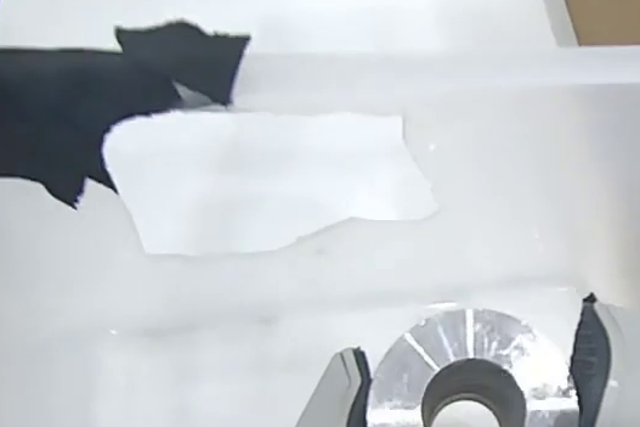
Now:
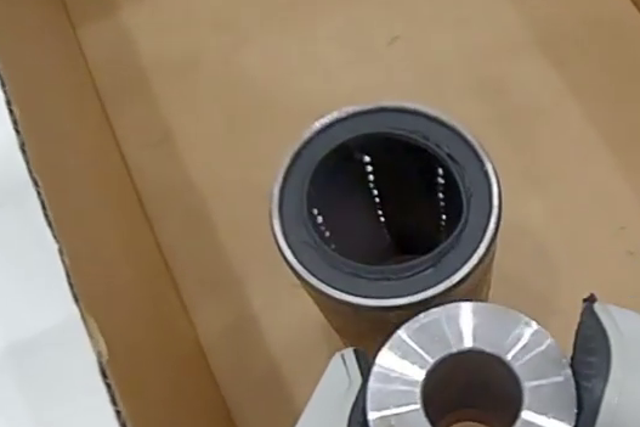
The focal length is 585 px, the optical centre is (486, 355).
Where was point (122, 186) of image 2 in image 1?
hidden
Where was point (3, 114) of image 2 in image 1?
out of view
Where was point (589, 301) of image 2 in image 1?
on the gripper
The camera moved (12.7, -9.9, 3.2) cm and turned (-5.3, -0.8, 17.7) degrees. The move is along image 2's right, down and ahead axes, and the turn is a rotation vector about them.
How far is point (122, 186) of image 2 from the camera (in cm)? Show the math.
Match in image 1: hidden, so can't triangulate
Estimated depth ≈ 18.9 cm
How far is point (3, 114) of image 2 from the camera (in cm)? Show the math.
Match in image 1: out of view, so can't triangulate
Estimated depth ≈ 21.4 cm
